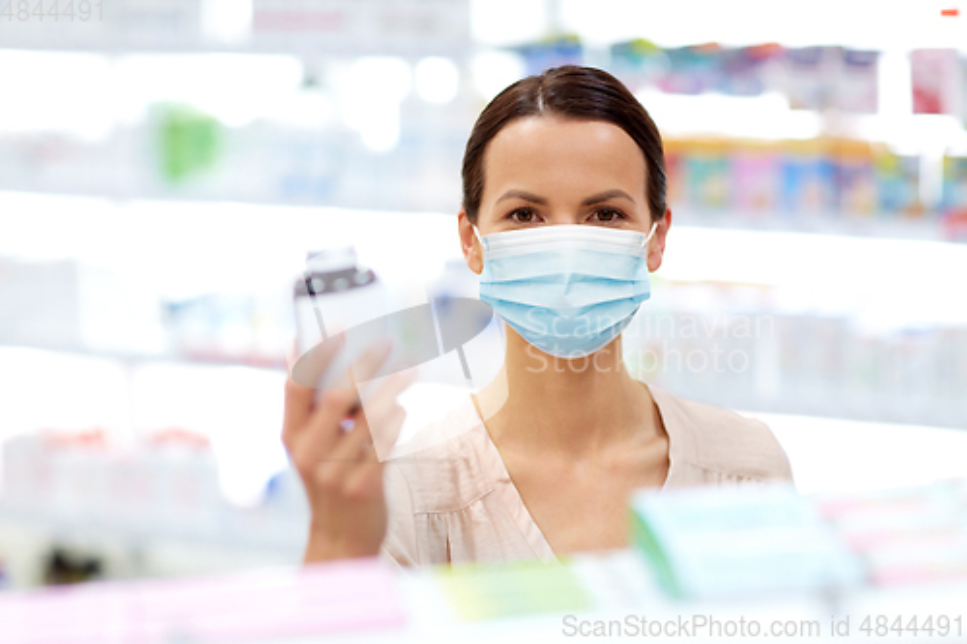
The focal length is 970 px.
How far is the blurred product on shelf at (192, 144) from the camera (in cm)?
284.0
